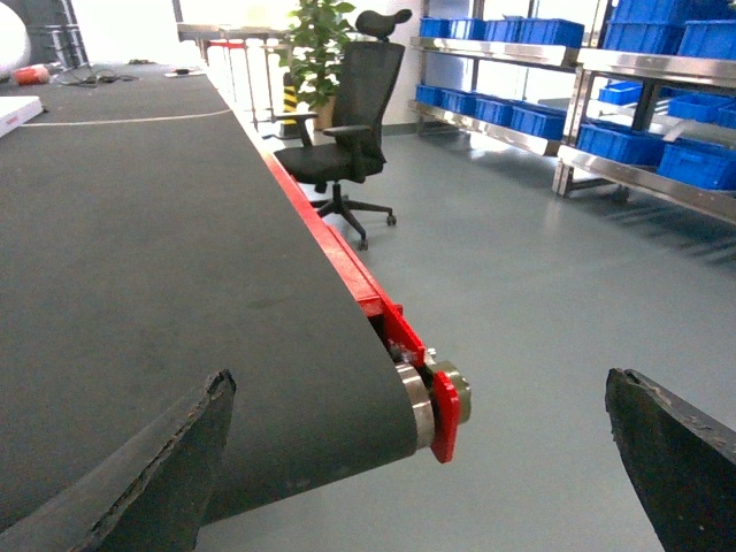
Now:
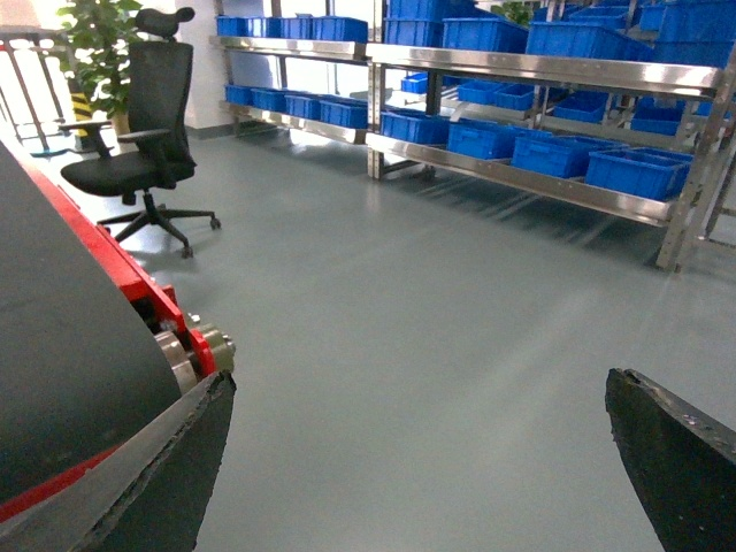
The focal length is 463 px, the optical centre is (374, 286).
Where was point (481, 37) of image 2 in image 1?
[731, 43]
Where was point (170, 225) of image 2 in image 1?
[351, 216]
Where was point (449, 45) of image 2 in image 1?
[686, 52]
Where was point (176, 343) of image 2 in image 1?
[417, 378]
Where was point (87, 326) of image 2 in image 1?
[330, 341]
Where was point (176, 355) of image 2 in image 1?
[417, 393]
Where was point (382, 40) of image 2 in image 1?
[599, 45]
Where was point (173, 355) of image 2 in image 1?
[414, 393]
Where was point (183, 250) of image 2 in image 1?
[359, 242]
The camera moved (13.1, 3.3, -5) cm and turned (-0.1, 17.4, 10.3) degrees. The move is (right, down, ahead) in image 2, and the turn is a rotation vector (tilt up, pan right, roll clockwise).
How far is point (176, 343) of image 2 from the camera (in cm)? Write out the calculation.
Match in image 1: (417, 378)
Lens distortion: small
Without the rotation = (417, 378) rotated by (0.1, -17.4, -10.3) degrees = (292, 382)
Parallax in x = 292 - 176 = 116 px
Pixels from centre = 292 - 374 = -82 px
Depth = (focal length * move right - pixels from centre * move ahead) / parallax = (463 * 13.1 - (-82) * (-5)) / 116 = (6065.3 - 410) / 116 = 5655.3 / 116 = 48.8 cm
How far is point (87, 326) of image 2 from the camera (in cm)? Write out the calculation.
Match in image 1: (330, 341)
Lens distortion: small
Without the rotation = (330, 341) rotated by (0.1, -17.4, -10.3) degrees = (192, 365)
Parallax in x = 192 - 87 = 105 px
Pixels from centre = 192 - 374 = -182 px
Depth = (focal length * move right - pixels from centre * move ahead) / parallax = (463 * 13.1 - (-182) * (-5)) / 105 = (6065.3 - 910) / 105 = 5155.3 / 105 = 49.1 cm
